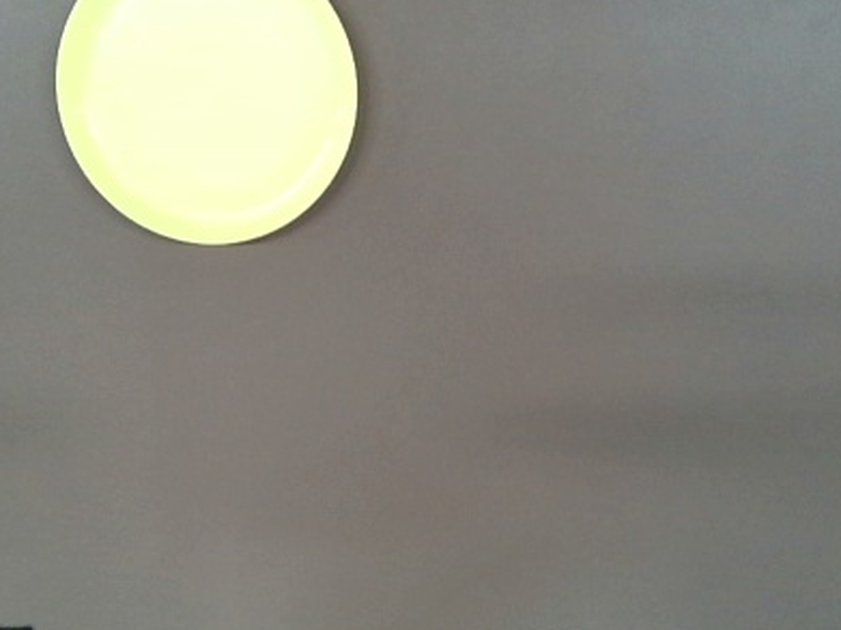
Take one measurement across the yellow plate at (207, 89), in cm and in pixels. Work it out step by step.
Real size ≈ 18.8 cm
Edges: (54, 87), (358, 87)
Apparent size = 358 - 54 = 304 px
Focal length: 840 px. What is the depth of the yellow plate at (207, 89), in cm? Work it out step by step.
Depth = focal length · real size / apparent size = 840 · 18.8 / 304 = 51.9 cm
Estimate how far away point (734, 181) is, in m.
0.538
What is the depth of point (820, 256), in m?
0.552
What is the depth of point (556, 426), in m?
0.593
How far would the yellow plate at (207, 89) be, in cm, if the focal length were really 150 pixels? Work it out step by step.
Depth = focal length · real size / apparent size = 150 · 18.8 / 304 = 9.3 cm
